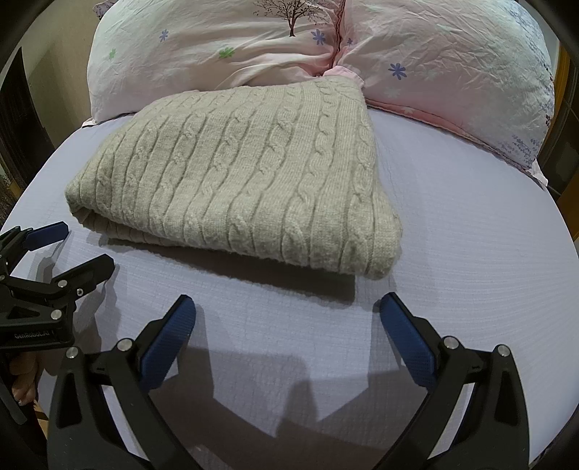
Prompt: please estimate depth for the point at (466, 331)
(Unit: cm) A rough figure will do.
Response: That's 9cm.

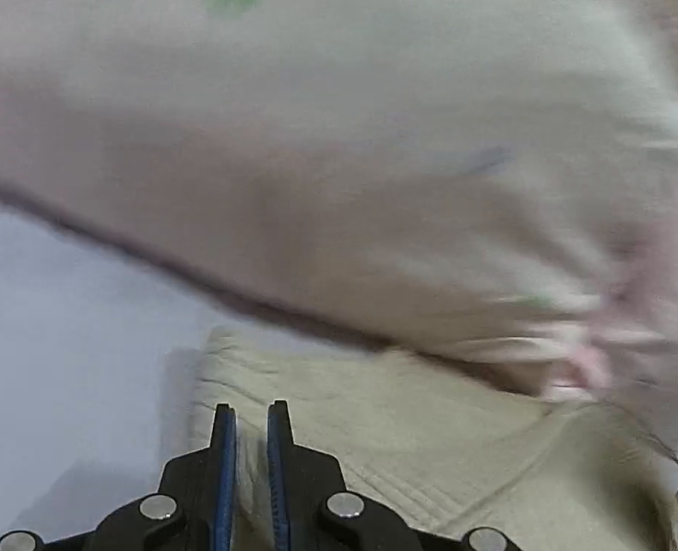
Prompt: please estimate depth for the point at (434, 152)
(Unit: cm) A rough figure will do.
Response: That's 19cm.

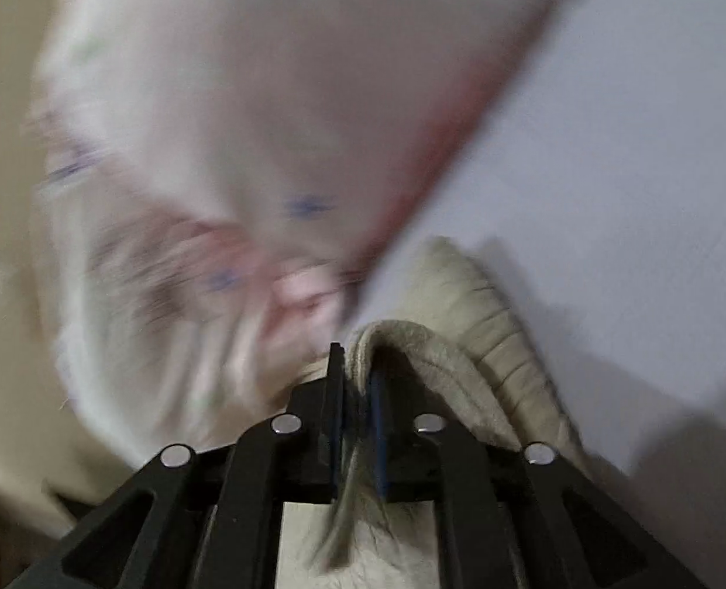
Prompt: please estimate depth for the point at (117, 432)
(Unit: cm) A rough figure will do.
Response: That's 33cm.

